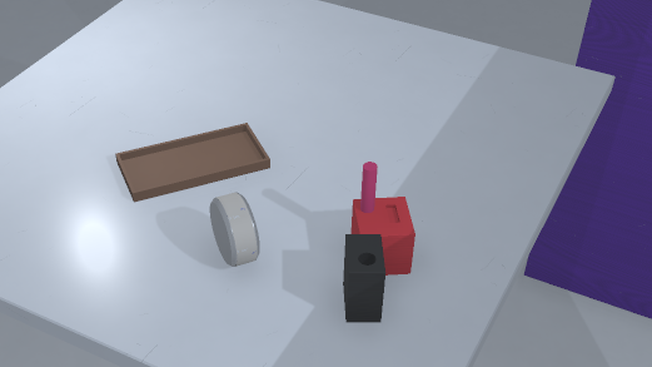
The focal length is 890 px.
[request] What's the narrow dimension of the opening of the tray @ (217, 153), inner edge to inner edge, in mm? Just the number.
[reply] 83
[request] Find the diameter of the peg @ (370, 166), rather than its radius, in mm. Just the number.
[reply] 17
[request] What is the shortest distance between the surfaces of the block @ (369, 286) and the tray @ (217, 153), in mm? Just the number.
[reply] 239
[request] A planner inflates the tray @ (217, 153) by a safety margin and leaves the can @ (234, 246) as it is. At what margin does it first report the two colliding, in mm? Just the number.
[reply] 105
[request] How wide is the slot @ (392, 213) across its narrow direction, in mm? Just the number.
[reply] 12
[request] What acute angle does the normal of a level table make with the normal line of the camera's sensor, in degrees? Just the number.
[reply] 51
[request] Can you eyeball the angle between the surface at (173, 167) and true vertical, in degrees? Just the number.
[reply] 90
